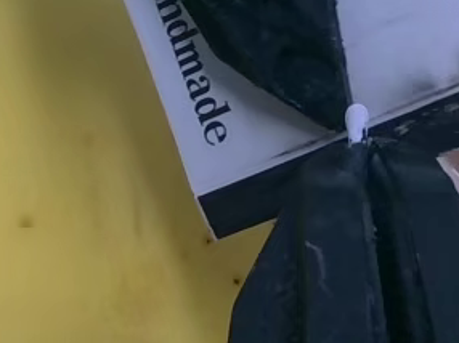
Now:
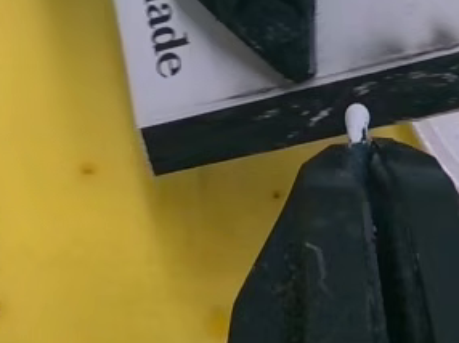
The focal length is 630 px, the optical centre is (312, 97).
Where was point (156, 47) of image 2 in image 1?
moved
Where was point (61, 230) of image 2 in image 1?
[0, 281]
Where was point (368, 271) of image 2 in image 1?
on the gripper
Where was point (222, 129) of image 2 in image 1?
moved
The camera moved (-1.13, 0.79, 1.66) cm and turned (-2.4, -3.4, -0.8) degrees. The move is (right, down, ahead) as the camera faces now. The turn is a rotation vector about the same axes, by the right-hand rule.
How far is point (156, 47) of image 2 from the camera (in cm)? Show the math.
Match in image 1: it moved, so can't triangulate
Depth ~ 13.2 cm
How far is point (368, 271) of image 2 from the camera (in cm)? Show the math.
Match in image 1: it moves with the camera, so can't triangulate
Depth ~ 6.7 cm
